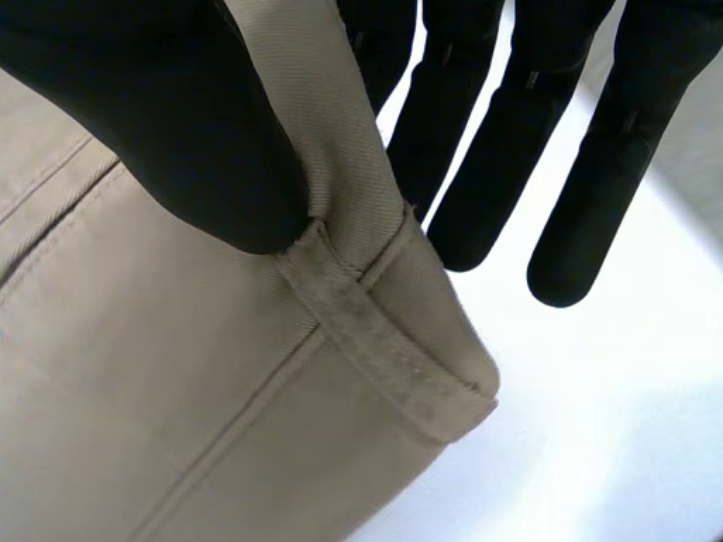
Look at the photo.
Estimate how far from the lens point (553, 510) is. Report lengths in m. Just the number. 0.341
Given point (585, 387) and point (644, 224), return the one farther from the camera. point (644, 224)
From this vantage point, how far off is point (618, 261) in m? Just the number. 0.540
I'm trying to figure out if point (520, 527) or point (713, 134) is closer to the camera. Which? point (520, 527)
